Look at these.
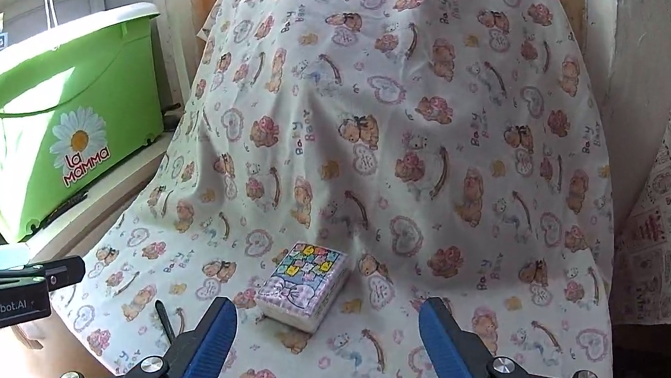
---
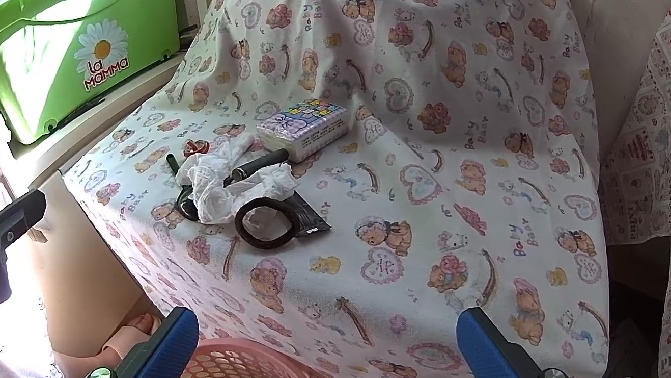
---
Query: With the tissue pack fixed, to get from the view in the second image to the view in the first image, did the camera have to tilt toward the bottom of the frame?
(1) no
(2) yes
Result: (1)
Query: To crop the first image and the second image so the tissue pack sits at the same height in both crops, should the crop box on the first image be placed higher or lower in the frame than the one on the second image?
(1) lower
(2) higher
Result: (1)
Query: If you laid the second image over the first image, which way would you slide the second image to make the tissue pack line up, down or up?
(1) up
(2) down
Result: (2)
